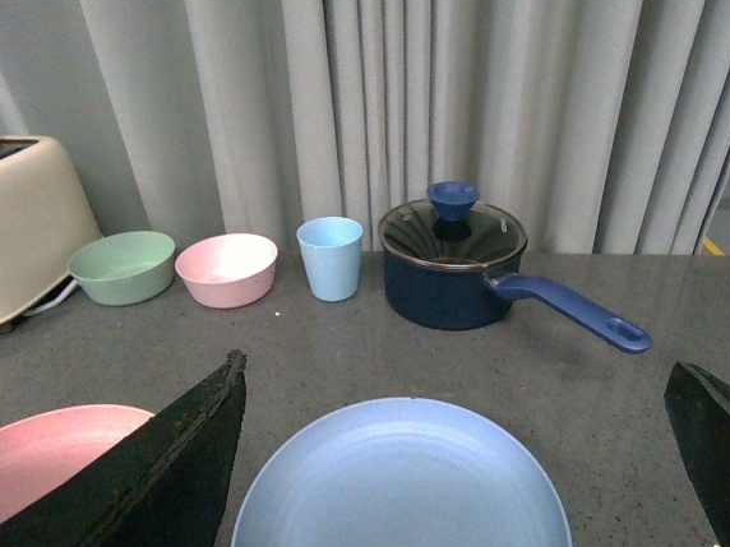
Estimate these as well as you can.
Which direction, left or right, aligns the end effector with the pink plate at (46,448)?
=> Pretty sure it's left.
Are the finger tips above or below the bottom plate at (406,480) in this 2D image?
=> The finger tips appear above the bottom plate at (406,480) in the 2D image.
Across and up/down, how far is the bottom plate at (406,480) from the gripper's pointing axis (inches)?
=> Go 0.4 in to the left and 10.9 in down.
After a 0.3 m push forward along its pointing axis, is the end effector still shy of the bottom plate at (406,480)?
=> No.
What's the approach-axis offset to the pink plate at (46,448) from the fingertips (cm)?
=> 19.6 cm forward.
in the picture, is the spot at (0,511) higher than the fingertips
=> No.
